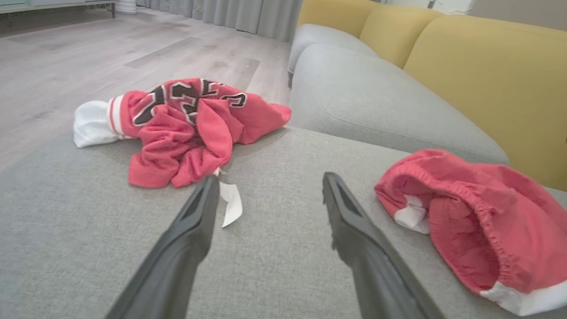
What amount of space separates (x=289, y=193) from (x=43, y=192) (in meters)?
0.234

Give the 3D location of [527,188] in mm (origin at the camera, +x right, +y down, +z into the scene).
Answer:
(289, 34, 319)

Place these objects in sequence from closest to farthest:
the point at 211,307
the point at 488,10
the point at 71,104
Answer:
the point at 211,307, the point at 71,104, the point at 488,10

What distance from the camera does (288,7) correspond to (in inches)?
132.58

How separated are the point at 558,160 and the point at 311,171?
28.55 inches

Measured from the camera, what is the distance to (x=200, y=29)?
2933 mm

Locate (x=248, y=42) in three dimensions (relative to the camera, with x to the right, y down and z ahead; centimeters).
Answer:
(-38.5, -127.1, 287.5)

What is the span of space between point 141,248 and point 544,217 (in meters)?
0.399

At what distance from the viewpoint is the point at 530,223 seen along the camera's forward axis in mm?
291

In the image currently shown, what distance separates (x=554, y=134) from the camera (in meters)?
0.678

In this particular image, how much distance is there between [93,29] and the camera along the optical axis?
1.962m

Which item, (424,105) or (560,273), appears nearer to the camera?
(560,273)

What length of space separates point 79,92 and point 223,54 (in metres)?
1.294

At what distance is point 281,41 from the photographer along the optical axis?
3536mm

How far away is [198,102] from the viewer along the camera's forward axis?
300mm

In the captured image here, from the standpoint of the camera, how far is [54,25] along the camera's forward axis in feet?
6.057

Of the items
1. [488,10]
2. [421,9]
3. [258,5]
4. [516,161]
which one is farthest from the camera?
[258,5]

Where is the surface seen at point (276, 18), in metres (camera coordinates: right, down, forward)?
(-0.090, -1.827, 3.434)

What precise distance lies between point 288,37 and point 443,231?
3.698 meters

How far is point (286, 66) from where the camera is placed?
7.872 ft

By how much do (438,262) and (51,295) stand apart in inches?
12.33

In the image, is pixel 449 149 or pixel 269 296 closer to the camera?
pixel 269 296

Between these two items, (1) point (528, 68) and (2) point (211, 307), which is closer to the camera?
(2) point (211, 307)
